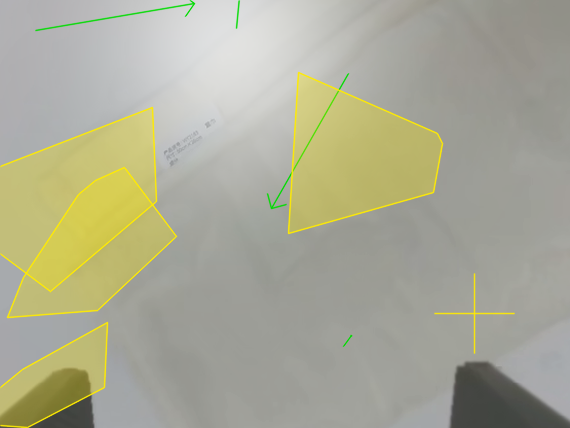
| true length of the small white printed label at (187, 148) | 3 centimetres |
